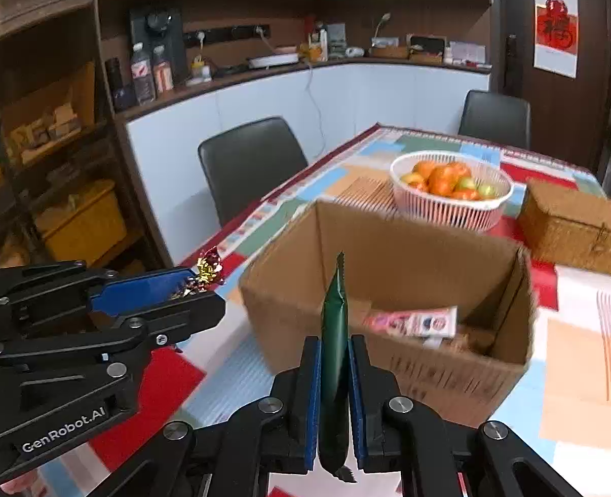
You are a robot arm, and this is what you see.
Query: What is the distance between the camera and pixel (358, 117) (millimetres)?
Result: Around 2026 millimetres
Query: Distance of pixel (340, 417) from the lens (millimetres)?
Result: Around 91 millimetres
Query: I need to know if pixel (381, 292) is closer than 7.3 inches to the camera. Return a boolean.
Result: False
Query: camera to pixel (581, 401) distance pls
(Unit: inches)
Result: Around 9 inches
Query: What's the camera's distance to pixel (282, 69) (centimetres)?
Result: Around 133 centimetres
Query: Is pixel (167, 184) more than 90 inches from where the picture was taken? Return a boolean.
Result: False
